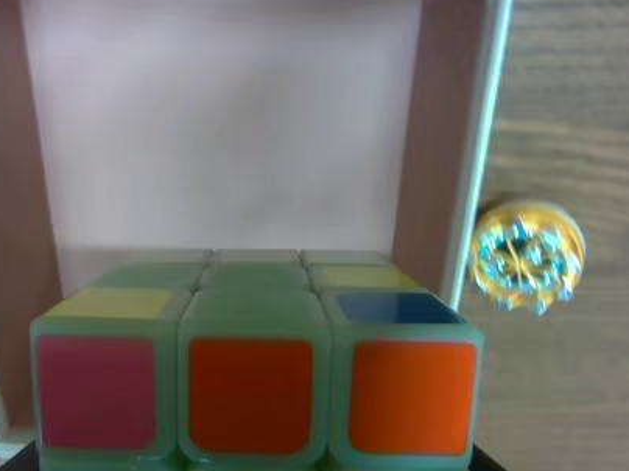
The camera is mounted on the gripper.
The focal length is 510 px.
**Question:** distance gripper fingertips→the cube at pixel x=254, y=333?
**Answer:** 0.042 m

